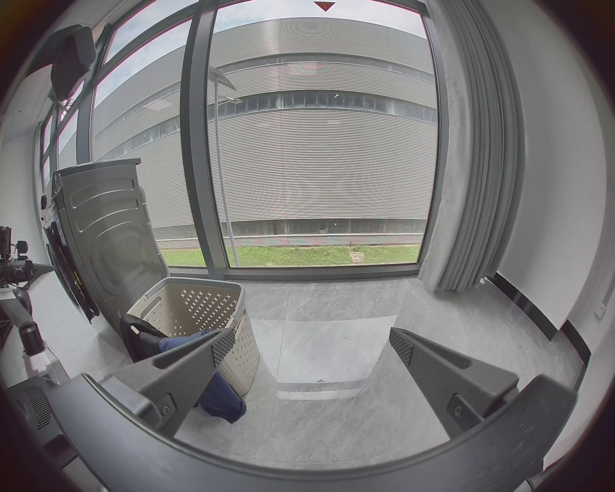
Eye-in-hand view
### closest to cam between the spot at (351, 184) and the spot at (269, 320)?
The spot at (269, 320).

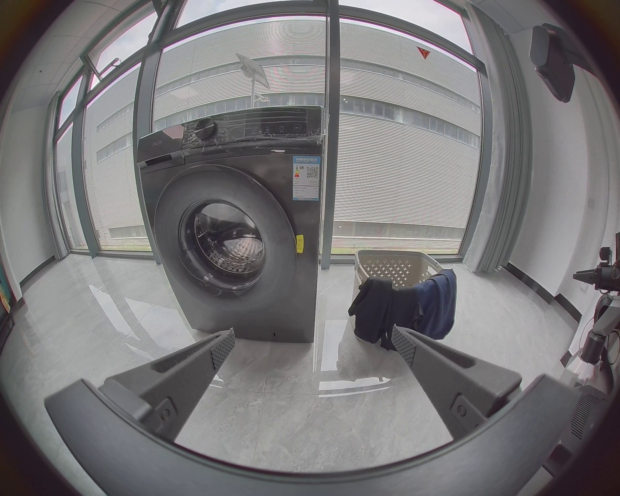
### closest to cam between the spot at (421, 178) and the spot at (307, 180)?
The spot at (307, 180).

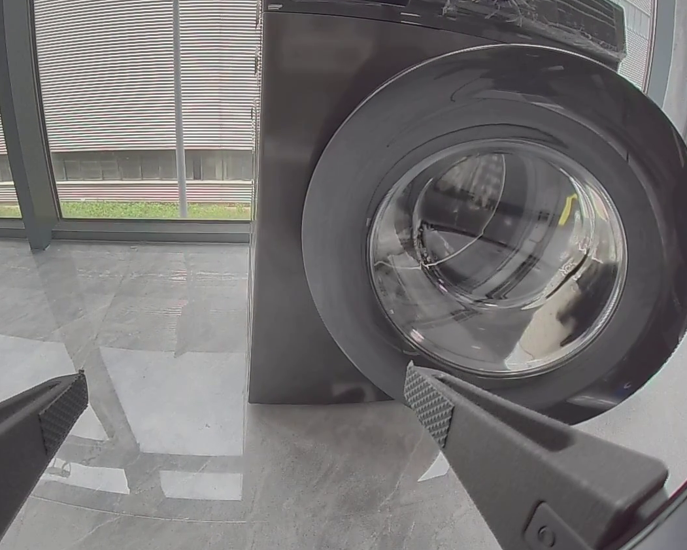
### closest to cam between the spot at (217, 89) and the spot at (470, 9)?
The spot at (470, 9).

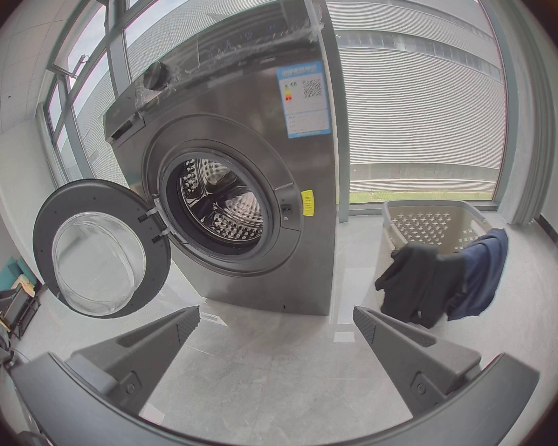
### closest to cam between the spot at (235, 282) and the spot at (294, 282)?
The spot at (294, 282).

